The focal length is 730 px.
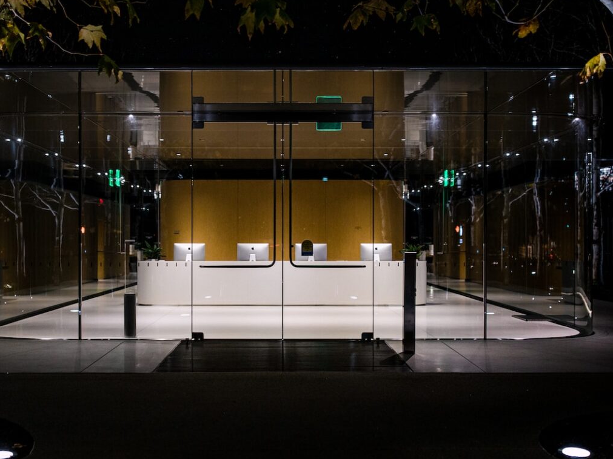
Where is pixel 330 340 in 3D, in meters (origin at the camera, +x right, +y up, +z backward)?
(0.34, -1.62, -10.68)

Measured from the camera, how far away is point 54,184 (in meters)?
14.8

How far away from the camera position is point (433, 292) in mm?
17795

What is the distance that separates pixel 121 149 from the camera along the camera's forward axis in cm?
1522

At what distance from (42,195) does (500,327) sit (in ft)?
30.6

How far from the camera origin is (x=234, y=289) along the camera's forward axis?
15.8 meters

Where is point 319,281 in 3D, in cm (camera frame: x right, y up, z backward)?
(29, -116, -1609)

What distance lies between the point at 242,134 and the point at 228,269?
115 inches

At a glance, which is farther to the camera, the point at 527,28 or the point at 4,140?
the point at 4,140

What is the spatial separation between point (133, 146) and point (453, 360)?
28.2 ft

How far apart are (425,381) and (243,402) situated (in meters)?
2.07

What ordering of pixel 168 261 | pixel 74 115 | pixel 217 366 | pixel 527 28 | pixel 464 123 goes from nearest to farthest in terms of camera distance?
pixel 527 28 < pixel 217 366 < pixel 74 115 < pixel 464 123 < pixel 168 261

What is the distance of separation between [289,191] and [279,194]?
0.99m

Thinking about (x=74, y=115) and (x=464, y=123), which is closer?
(x=74, y=115)

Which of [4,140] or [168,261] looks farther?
[168,261]

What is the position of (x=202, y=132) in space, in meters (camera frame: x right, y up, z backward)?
(-2.13, 1.97, -14.88)

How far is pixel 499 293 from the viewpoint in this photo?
61.3 feet

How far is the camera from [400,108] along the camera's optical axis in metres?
12.5

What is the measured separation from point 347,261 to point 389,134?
9.92 ft

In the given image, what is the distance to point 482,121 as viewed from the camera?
43.3ft

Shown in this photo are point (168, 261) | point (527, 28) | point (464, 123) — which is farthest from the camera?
point (168, 261)

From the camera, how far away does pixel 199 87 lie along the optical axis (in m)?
12.0

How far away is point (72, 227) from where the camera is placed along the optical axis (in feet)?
66.8
